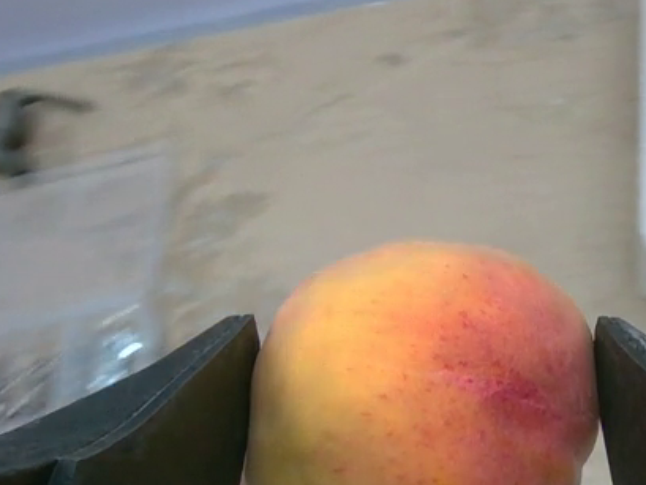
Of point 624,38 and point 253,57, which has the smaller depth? point 624,38
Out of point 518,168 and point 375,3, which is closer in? point 518,168
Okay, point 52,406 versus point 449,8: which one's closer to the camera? point 52,406
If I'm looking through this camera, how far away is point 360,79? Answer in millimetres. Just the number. 535
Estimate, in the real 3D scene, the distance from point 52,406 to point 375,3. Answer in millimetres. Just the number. 385
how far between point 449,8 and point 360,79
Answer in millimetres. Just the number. 100
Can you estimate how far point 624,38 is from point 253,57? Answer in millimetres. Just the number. 297
